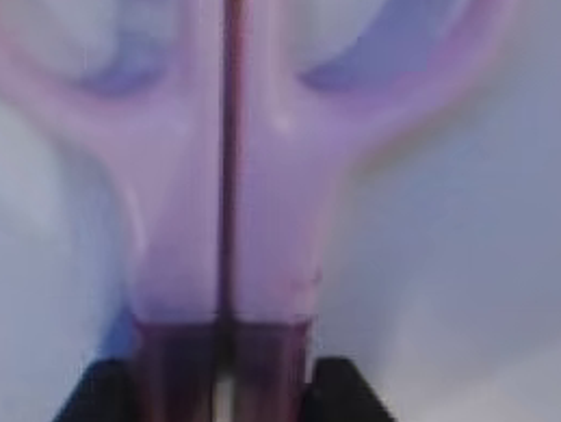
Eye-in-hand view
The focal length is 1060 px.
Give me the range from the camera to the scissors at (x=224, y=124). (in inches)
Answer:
4.0in
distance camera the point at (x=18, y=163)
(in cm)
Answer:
10.7cm
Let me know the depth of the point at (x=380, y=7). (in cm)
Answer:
10.1cm
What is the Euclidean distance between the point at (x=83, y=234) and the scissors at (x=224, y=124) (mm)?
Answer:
22mm
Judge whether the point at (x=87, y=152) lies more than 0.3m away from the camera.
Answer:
no
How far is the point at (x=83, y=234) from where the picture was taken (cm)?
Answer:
11.2cm
